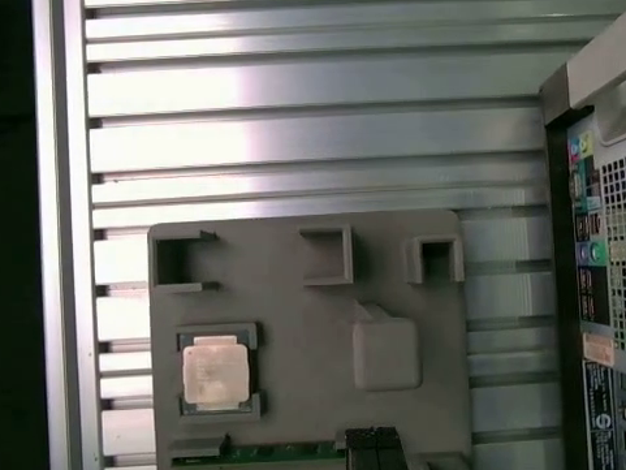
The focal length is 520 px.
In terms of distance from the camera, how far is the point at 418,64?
1.219 ft

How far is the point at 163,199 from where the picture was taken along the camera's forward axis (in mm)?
374

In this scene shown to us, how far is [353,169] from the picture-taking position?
14.54 inches

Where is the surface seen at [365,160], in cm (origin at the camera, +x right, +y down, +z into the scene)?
(3.7, -5.3, 36.9)

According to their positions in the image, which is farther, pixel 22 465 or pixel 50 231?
pixel 22 465

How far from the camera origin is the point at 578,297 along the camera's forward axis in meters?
0.340

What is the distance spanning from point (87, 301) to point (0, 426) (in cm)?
107.0

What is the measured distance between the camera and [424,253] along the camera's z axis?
13.61 inches

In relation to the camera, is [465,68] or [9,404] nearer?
[465,68]

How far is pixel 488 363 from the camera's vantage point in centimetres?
35.7

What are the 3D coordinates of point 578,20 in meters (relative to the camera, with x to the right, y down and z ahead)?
(0.194, -0.157, 0.368)

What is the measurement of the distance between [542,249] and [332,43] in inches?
8.30

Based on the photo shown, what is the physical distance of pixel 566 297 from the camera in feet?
1.118

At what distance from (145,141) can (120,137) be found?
1.8 cm

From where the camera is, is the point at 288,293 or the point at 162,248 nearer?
the point at 162,248

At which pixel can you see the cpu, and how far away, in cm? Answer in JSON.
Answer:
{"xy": [212, 370], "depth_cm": 34.3}

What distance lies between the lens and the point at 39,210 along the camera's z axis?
0.377 m

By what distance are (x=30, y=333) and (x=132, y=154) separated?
3.362 ft
